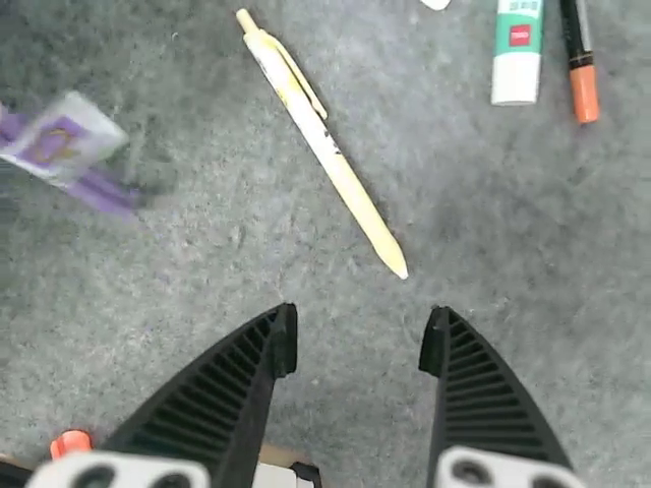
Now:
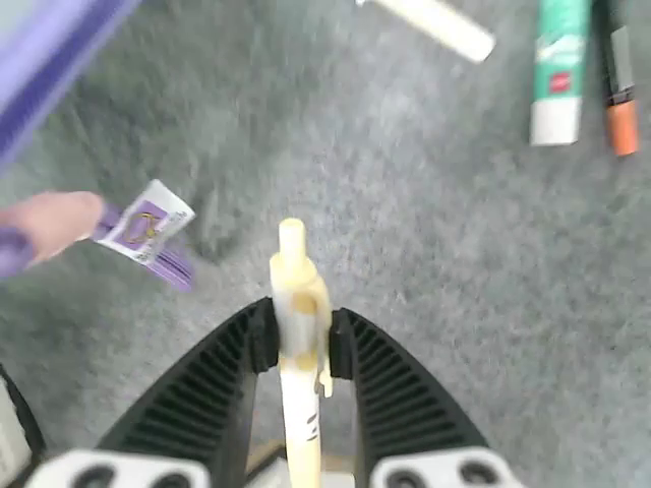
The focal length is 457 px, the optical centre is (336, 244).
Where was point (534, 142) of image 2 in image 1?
[494, 101]
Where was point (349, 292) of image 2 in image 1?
[291, 257]
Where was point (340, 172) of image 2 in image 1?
[286, 121]
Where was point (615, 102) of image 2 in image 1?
[576, 65]
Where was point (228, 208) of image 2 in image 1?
[156, 152]
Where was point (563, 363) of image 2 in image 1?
[518, 346]
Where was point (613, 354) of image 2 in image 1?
[571, 339]
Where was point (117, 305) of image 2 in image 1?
[17, 261]
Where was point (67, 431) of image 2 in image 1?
out of view
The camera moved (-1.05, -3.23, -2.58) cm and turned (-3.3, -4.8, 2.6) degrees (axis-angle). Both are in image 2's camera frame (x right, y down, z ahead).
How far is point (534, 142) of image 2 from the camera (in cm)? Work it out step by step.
Same point in image 1: (494, 101)
Lens distortion: small
Corrected for the turn = (494, 101) rotated by (3.3, 4.8, -2.6) degrees = (534, 58)
Parallax in y = 58 - 142 = -84 px
Pixels from centre = 58 - 244 = -186 px
Depth = (focal length * move down - pixels from centre * move ahead) / parallax = (457 * (-3.23) - (-186) * (-2.58)) / (-84) = (-1476.11 - 479.88) / (-84) = -1955.99 / (-84) = 23.3 cm
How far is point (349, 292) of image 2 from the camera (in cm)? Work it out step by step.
Same point in image 1: (291, 257)
Lens distortion: small
Corrected for the turn = (291, 257) rotated by (3.3, 4.8, -2.6) degrees = (329, 232)
Parallax in y = 232 - 292 = -60 px
Pixels from centre = 232 - 244 = -12 px
Depth = (focal length * move down - pixels from centre * move ahead) / parallax = (457 * (-3.23) - (-12) * (-2.58)) / (-60) = (-1476.11 - 30.96) / (-60) = -1507.07 / (-60) = 25.1 cm
